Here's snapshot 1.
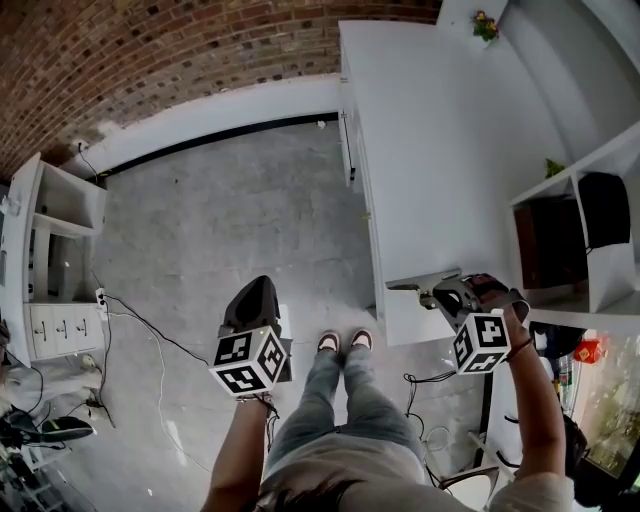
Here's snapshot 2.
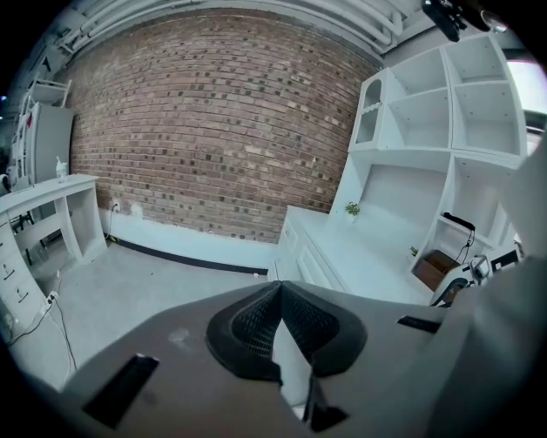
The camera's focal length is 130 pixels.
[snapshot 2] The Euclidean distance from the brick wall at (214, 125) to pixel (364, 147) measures 40in.
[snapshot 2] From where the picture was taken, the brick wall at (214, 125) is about 30in away.
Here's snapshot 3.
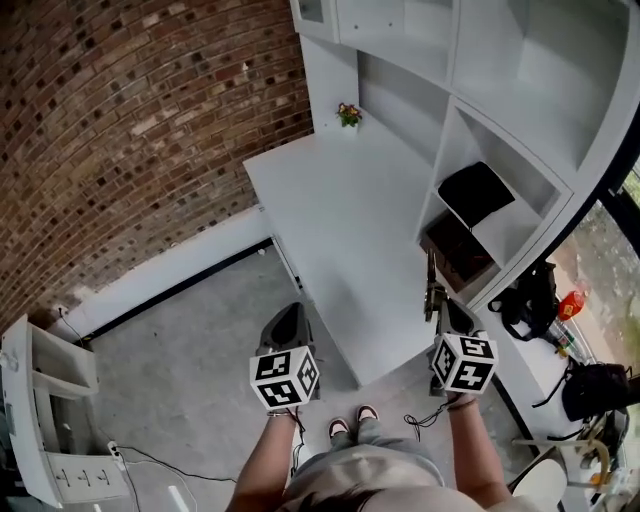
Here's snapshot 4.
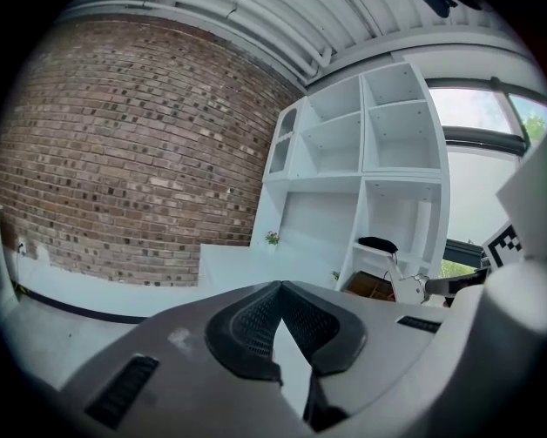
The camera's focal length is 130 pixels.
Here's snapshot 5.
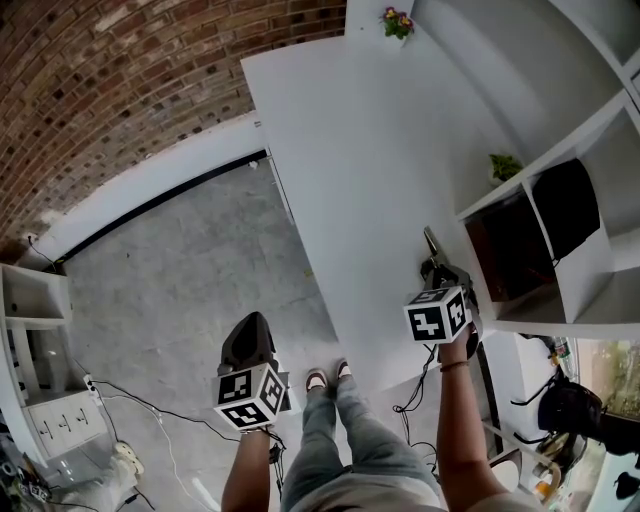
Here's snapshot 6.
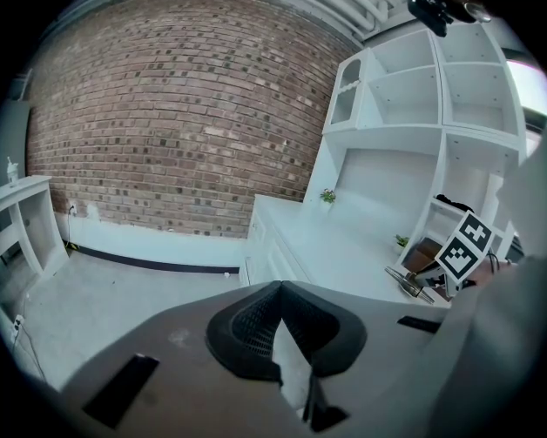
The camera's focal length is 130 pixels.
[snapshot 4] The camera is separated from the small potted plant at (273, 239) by 38in.
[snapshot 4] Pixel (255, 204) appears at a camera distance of 43in.
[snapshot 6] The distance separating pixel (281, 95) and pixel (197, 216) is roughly 40in.
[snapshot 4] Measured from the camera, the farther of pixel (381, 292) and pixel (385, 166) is pixel (385, 166).
